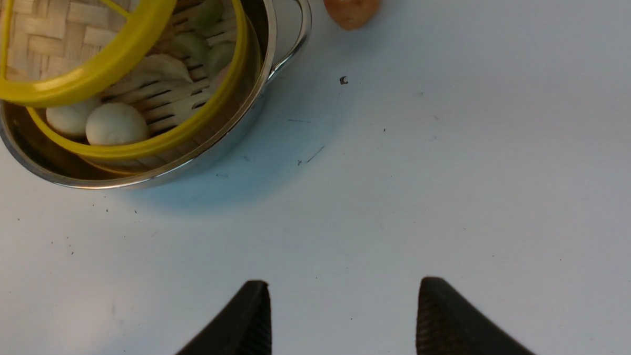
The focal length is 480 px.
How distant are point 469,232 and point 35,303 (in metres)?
0.40

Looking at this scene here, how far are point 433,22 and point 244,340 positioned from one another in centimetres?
46.4

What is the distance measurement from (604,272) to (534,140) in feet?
0.41

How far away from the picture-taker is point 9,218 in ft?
1.61

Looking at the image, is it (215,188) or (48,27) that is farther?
(215,188)

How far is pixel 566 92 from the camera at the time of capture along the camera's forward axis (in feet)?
1.43

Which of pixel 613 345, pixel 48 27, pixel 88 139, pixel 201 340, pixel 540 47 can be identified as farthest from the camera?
pixel 540 47

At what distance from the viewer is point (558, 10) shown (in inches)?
18.59

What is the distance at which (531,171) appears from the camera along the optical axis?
413mm

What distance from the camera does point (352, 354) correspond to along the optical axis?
1.251ft

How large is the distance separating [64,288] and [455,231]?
0.36 meters

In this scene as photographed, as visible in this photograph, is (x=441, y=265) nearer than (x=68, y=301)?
Yes

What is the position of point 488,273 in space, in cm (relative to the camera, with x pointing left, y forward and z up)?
(-14.1, 38.7, -7.9)

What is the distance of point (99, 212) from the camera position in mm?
474

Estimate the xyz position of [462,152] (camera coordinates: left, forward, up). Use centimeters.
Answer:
(-13.3, 43.1, 2.3)

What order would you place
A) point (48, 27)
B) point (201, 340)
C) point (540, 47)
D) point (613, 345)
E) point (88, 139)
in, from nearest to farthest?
1. point (201, 340)
2. point (613, 345)
3. point (48, 27)
4. point (88, 139)
5. point (540, 47)

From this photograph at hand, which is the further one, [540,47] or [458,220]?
[540,47]

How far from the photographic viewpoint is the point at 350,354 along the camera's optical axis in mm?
381

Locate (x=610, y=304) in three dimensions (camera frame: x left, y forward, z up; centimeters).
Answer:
(-22.7, 36.2, -9.8)

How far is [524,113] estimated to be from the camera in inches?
17.14

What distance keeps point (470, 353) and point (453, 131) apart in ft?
1.26

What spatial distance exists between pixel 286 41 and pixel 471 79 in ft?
0.64

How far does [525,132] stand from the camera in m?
0.43
